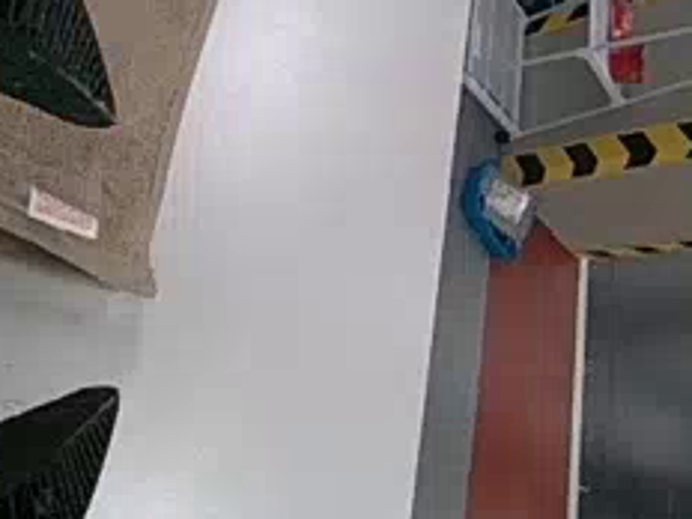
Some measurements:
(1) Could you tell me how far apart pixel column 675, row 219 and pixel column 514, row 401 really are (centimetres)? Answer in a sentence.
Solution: That's roughly 91 cm.
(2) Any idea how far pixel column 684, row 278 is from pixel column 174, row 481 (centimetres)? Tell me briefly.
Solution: 507 cm or so.
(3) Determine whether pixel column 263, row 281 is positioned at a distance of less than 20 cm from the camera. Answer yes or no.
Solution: No
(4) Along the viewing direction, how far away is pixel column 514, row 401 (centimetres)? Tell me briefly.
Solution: Around 239 cm.
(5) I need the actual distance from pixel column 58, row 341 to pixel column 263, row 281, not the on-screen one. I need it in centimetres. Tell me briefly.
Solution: About 11 cm apart.
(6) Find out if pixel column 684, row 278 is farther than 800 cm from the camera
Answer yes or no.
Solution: No
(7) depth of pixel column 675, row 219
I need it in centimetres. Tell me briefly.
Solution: About 239 cm.
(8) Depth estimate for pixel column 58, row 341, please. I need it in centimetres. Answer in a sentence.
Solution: It's 26 cm away.
